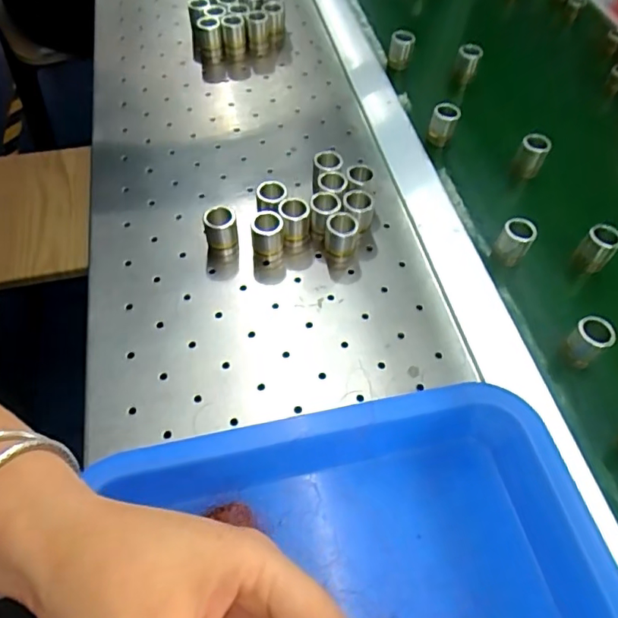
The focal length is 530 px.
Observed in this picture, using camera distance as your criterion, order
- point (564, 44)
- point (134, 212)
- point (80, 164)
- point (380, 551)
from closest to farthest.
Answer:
point (380, 551), point (134, 212), point (564, 44), point (80, 164)

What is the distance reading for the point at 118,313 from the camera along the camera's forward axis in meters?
0.36

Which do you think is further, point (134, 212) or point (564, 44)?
point (564, 44)

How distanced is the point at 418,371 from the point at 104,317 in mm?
211

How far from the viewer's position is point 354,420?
29.0 centimetres

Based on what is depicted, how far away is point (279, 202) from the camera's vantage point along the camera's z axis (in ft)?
1.24

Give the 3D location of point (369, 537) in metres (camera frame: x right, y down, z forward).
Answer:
(0.031, 0.119, 0.278)

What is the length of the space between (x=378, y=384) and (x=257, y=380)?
0.08 meters

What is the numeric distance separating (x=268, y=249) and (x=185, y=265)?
6.5cm

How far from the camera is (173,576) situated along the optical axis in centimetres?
17.4

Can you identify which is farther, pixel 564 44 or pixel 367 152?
pixel 564 44

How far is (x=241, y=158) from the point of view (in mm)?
437

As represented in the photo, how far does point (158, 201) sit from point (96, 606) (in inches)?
12.14

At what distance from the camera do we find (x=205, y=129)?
468 millimetres

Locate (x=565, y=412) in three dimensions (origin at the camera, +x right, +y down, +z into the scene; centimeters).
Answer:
(16.2, 6.5, 33.6)

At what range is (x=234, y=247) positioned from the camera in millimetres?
386

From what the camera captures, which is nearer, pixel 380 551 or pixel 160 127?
pixel 380 551

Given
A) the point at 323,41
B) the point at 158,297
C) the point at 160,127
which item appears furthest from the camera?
the point at 323,41

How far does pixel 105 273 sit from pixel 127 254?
2.1cm

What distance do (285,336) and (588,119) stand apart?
442 mm

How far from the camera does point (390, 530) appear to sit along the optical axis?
0.28m

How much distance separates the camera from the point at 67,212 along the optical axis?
0.82m

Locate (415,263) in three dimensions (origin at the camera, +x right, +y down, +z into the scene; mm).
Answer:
(79, -34, 393)
